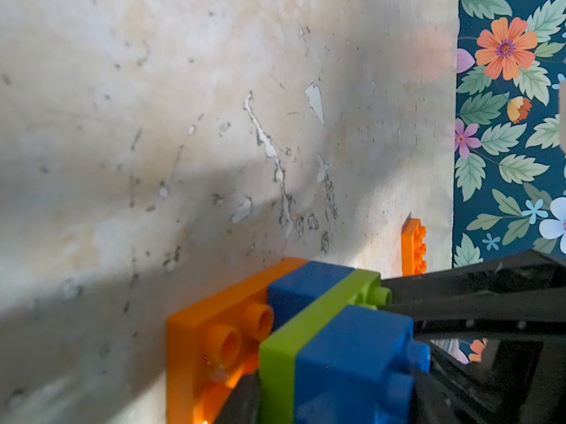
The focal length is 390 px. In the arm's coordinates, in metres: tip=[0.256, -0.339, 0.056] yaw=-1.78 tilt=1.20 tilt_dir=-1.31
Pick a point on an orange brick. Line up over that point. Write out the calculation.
Orange brick: pixel (216, 352)
Spot straight below the gripper: (242, 367)
Error right in the picture ≈ -0.011 m
Error up in the picture ≈ 0.009 m
Picture right, in the arm's axes = (cos(yaw), sin(yaw)) = (cos(-1.78), sin(-1.78)) = (-0.208, -0.978)
Picture up, in the arm's axes = (-sin(yaw), cos(yaw)) = (0.978, -0.208)
Move = error right × picture right + error up × picture up = -0.011 × (-0.208, -0.978) + 0.009 × (0.978, -0.208) = (0.011, 0.009) m
Target = tip + move = (0.256, -0.339) + (0.011, 0.009) = (0.267, -0.330) m
Length of the move = √(0.011² + 0.009²) = 0.014 m
Lined up before moving (within 0.02 m)? 0.014 < 0.02, so yes
